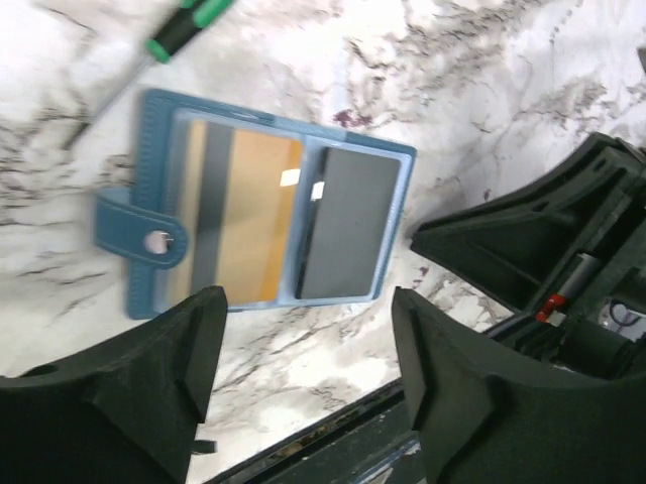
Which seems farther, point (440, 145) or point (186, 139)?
point (440, 145)

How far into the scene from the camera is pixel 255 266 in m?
0.203

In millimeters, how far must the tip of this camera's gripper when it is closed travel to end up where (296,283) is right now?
73

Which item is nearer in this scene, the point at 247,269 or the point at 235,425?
the point at 247,269

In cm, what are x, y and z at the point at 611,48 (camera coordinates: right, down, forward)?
(24.6, -17.1, 33.8)

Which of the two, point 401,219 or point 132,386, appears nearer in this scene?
point 132,386

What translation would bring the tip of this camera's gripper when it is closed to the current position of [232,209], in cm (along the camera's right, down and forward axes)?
(-3.7, -3.7, 3.8)

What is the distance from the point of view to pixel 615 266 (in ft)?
0.655

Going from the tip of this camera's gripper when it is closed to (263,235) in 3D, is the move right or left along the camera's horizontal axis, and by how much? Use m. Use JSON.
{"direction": "left", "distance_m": 0.025}

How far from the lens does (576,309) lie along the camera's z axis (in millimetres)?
217

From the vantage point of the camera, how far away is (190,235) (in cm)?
18.0

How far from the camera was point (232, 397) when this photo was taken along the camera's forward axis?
0.777 feet

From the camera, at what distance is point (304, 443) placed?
0.293m

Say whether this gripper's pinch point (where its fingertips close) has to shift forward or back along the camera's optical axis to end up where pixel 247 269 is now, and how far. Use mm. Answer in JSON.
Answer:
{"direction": "forward", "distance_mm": 52}

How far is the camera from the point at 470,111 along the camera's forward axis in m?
0.268

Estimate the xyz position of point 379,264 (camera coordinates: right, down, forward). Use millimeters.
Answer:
(33, 11, 252)

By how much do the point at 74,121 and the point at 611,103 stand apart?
0.435m

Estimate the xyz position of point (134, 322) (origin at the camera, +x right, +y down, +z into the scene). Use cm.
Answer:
(-9.2, 3.6, 18.8)

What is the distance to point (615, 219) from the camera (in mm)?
196

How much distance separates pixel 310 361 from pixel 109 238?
0.502ft

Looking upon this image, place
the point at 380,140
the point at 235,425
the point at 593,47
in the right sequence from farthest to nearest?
the point at 593,47, the point at 235,425, the point at 380,140

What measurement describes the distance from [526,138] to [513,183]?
0.118 feet

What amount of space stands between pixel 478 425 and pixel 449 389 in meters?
0.016

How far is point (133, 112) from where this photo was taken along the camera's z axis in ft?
0.522

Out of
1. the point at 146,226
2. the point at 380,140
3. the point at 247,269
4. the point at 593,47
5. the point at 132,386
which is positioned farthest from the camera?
the point at 593,47

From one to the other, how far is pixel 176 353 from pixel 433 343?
2.49 inches
